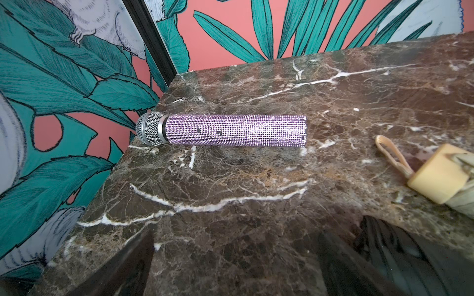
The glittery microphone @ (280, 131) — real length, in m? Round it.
Probably 0.23 metres.
